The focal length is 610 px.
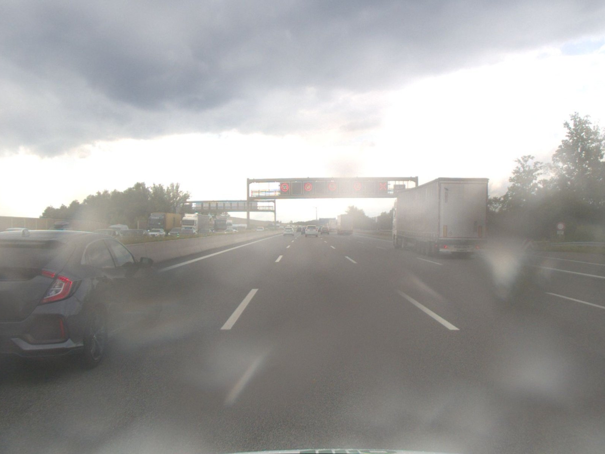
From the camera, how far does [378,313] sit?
10.9m

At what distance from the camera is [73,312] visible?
19.6 ft

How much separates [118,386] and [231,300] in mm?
7021

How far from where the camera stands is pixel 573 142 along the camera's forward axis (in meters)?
64.3

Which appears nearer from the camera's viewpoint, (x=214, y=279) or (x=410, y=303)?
(x=410, y=303)

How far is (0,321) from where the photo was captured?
4435 millimetres

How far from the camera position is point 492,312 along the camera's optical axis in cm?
1113

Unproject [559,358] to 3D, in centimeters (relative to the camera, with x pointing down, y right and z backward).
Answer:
(150, 309, -728)

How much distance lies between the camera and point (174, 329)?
30.2 feet

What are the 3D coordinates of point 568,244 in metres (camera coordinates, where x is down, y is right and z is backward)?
(1.34, 21.90, -49.89)

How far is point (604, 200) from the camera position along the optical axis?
65008 millimetres

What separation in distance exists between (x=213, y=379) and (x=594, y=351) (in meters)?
4.90

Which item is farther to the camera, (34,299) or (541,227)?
(541,227)

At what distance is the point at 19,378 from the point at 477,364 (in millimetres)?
4743

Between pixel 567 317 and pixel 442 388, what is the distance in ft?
18.6

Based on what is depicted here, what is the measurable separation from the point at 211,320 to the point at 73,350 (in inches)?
163

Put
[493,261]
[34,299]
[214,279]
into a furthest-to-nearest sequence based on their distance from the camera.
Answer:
[493,261] > [214,279] > [34,299]

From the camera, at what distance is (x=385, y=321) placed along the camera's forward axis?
10.1m

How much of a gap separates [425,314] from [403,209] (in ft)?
104

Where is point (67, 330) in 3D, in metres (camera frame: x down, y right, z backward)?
(0.96, -2.28, -6.00)

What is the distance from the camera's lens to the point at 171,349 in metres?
7.76

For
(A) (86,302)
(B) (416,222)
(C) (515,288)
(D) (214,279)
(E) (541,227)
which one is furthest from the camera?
(E) (541,227)

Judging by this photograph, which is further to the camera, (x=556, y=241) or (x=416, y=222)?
(x=556, y=241)
